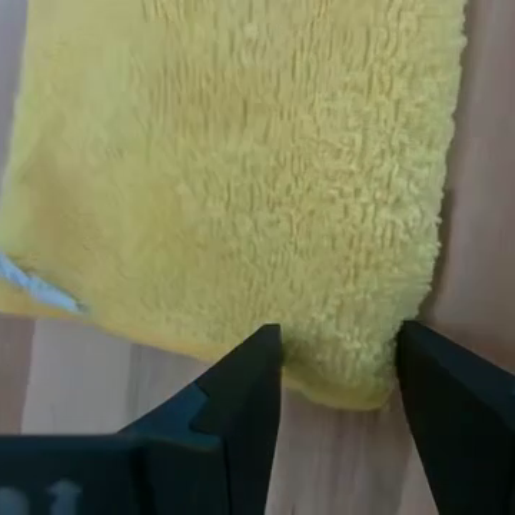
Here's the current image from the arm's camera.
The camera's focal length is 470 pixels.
**Question:** left or right for the yellow towel at <218, 206>
[A] right
[B] left
**Answer:** B

**Question:** Along the tool's pointing axis, how far past the tip is the yellow towel at <218, 206>? Round it.
**Answer:** 0.03 m

